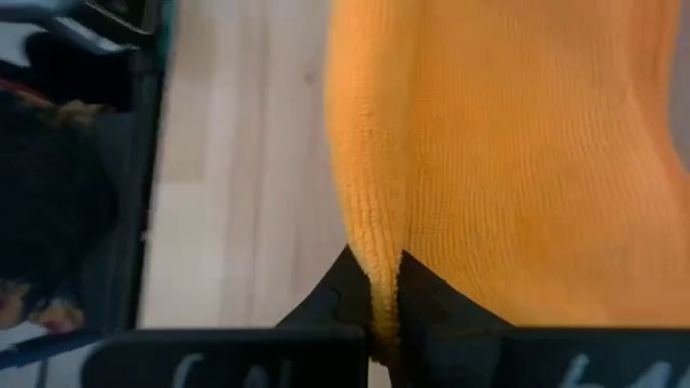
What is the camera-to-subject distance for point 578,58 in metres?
0.140

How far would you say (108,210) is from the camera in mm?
256

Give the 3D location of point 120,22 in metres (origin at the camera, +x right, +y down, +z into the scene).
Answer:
(-0.151, -0.116, 0.233)

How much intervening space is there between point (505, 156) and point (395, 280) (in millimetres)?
87

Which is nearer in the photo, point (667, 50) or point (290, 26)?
point (667, 50)

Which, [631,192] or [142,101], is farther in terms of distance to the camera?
[142,101]

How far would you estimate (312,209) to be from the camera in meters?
0.185

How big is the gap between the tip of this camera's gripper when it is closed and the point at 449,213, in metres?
0.038

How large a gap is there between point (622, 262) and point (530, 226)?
32 mm

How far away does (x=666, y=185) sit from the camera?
0.406 ft

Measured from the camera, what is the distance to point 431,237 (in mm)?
129

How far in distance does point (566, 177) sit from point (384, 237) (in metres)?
0.090

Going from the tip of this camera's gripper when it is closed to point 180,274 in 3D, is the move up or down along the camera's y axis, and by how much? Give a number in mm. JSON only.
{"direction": "down", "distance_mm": 32}

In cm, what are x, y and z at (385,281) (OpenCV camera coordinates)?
(1.0, 2.1, 8.4)

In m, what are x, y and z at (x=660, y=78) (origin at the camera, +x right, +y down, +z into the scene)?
(0.118, -0.044, 0.130)

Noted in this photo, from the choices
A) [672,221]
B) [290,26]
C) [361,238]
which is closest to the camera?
[361,238]

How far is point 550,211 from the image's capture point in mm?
132

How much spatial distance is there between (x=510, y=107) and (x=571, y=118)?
0.023 meters

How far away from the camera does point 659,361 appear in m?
0.036

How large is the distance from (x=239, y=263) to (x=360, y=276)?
0.141 metres

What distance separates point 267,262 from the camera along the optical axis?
7.59 inches

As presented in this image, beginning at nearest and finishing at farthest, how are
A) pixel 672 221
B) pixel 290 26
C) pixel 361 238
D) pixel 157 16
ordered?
pixel 361 238
pixel 672 221
pixel 290 26
pixel 157 16

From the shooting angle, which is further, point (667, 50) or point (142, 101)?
point (142, 101)

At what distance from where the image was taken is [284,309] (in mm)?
184

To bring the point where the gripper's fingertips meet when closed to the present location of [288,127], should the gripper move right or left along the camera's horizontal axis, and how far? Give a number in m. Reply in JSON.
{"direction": "left", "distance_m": 0.043}

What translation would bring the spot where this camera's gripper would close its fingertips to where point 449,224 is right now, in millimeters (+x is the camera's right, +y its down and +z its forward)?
(28, -7, 22)

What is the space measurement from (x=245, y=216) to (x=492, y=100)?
14.2 cm
